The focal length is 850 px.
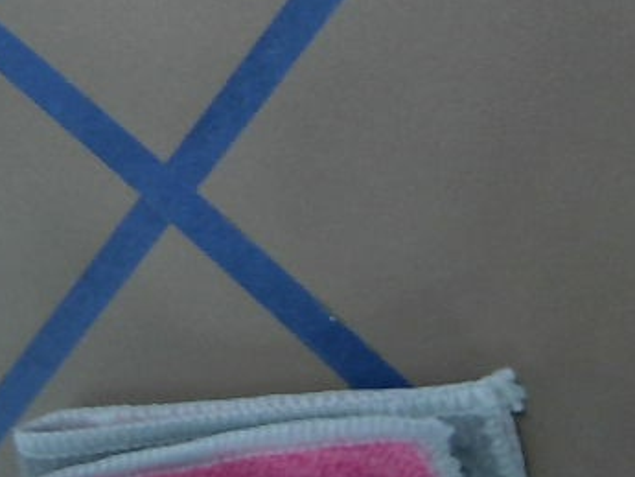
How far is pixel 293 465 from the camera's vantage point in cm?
18.6

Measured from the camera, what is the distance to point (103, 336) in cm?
20.8

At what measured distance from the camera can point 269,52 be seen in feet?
0.619

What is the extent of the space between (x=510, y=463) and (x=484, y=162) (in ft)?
0.202

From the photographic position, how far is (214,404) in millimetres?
199

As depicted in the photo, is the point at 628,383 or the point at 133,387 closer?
the point at 628,383

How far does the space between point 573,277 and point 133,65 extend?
10.8cm

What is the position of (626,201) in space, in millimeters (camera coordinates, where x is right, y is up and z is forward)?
(61, 8, 178)

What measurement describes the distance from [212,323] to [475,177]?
0.069 m

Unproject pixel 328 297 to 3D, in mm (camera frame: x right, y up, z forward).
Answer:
(2, -13, 194)

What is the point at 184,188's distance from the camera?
0.650ft

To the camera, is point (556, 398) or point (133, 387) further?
point (133, 387)

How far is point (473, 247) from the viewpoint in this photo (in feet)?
0.607

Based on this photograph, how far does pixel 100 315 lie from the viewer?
0.208m

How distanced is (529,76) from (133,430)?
0.116 metres

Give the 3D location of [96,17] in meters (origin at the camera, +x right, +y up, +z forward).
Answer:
(-0.053, 0.053, 0.197)

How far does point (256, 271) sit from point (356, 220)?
2.6 centimetres

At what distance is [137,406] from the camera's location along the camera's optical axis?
208mm

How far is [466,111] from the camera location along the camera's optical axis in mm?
182

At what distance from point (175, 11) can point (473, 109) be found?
71 mm

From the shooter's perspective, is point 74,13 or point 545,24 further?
point 74,13
